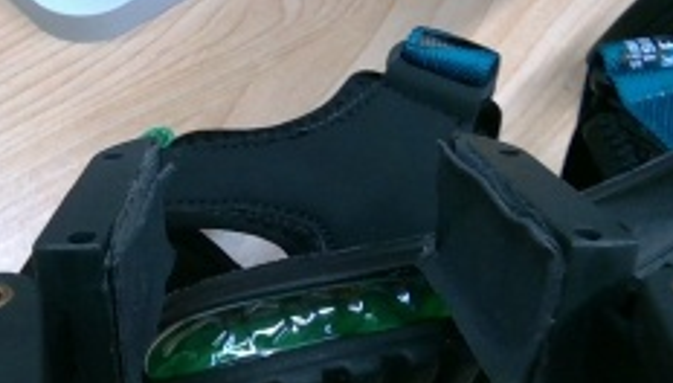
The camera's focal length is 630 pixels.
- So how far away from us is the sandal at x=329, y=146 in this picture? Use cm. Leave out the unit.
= 12.0
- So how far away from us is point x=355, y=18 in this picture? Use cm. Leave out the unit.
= 24.0
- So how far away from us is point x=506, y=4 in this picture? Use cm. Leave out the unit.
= 25.8
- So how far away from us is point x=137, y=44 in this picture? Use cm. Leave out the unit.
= 21.5
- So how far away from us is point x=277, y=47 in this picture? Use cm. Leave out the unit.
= 22.5
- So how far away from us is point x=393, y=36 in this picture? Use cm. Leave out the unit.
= 23.8
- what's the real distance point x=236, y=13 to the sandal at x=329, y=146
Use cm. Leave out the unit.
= 13.0
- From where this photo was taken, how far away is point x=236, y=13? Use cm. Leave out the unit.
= 23.2
